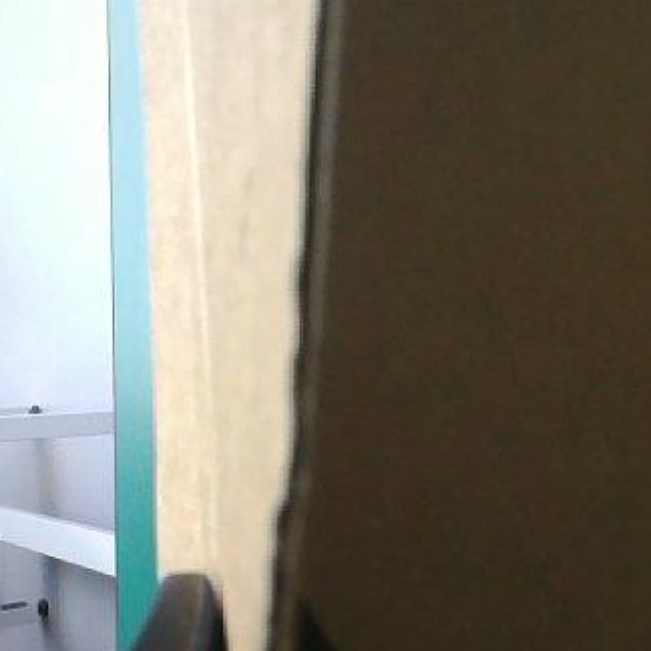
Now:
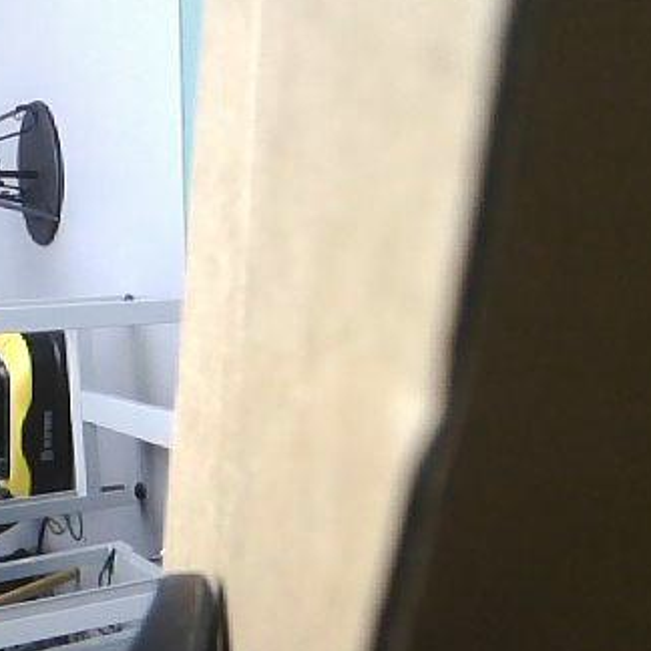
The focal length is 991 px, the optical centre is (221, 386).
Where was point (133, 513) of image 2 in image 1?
[35, 631]
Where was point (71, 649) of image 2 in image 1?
out of view
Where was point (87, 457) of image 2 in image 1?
out of view
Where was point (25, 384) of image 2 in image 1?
out of view
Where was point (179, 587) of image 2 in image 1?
on the gripper
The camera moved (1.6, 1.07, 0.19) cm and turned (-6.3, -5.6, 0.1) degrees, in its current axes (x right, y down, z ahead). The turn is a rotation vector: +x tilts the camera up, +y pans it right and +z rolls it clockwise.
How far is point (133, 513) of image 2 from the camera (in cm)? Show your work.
Same point in image 1: (35, 631)
Lens distortion: small
Without the rotation = (35, 631) rotated by (6.3, 5.6, -0.1) degrees = (137, 516)
Disparity in x = 137 − 133 = 4 px, too small to triangulate
Estimated depth ≈ 338.1 cm
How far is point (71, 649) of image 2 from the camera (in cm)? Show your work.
Same point in image 1: out of view, so can't triangulate
Estimated depth ≈ 238.3 cm
